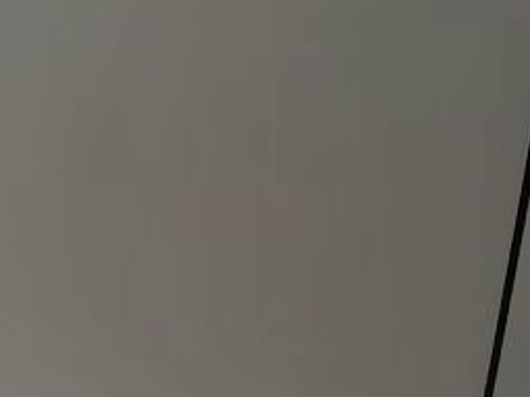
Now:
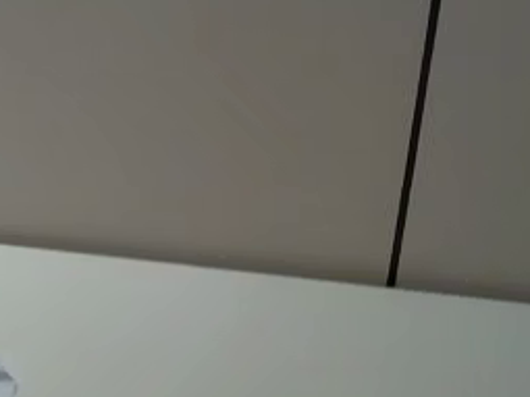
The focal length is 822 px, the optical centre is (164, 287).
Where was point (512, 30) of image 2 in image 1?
out of view
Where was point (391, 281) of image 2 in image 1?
out of view
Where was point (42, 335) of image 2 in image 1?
out of view
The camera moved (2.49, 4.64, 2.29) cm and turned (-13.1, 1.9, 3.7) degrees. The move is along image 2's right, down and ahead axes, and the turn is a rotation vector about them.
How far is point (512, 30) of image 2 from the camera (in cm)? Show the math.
Same point in image 1: out of view, so can't triangulate
Estimated depth ≈ 36.4 cm
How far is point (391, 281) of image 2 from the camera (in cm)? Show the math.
Same point in image 1: out of view, so can't triangulate
Estimated depth ≈ 45.8 cm
